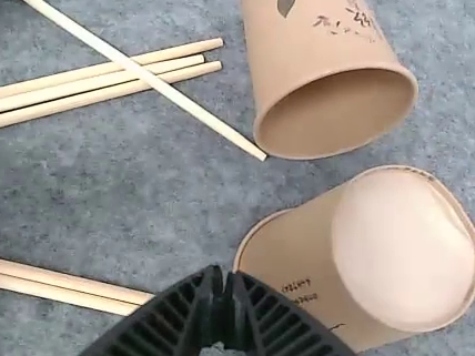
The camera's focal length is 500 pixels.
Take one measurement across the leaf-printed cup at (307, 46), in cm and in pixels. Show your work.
Real span ≈ 6.2 cm
Edge pixels: (247, 52), (385, 39)
Apparent span = √((385 - 247)² + (52 - 39)²) = 139 px
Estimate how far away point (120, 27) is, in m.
0.256
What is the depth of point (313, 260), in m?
0.160
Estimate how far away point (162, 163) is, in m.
0.237
